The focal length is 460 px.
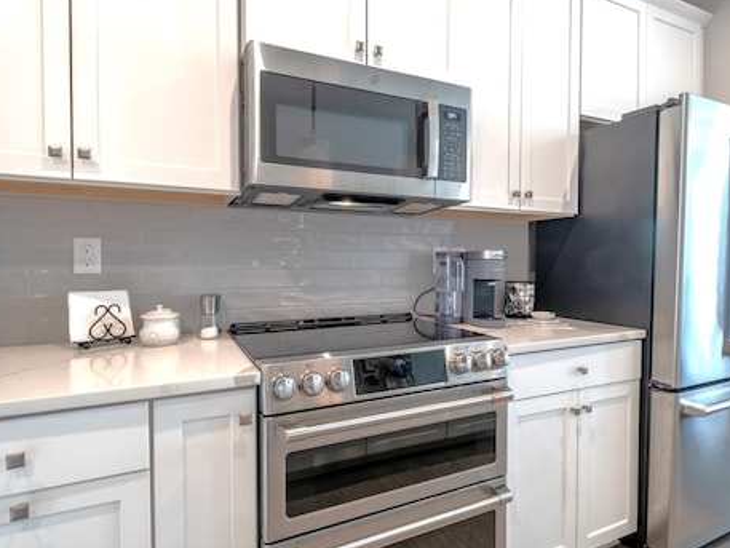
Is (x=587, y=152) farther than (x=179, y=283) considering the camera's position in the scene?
Yes

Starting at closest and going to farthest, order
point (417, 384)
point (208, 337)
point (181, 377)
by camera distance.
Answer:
point (181, 377) → point (417, 384) → point (208, 337)

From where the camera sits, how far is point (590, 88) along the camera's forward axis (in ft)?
6.98

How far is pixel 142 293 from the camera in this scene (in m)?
1.67

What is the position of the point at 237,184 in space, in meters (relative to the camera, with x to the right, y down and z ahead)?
(-0.40, -0.28, 1.48)

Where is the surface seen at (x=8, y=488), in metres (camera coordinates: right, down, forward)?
(-0.72, 0.43, 0.98)

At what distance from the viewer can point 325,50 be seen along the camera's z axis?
1549 millimetres

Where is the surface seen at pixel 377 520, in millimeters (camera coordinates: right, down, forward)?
(38, 688, 1287)

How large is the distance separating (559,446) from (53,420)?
5.09 ft

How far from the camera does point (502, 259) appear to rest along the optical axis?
2.01 meters

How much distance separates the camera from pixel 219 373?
3.81 feet

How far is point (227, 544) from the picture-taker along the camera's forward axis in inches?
46.0

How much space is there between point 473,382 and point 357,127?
90cm

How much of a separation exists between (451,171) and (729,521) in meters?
1.92

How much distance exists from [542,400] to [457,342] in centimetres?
47

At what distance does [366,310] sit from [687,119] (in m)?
1.46

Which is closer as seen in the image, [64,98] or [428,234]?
[64,98]

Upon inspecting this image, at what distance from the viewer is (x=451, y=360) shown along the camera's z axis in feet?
4.58

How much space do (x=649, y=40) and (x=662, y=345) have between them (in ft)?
5.21

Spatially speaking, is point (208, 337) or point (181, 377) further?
point (208, 337)

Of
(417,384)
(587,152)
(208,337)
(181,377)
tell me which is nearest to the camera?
(181,377)

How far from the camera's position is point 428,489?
1368mm

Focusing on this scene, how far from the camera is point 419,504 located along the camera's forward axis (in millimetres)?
1352
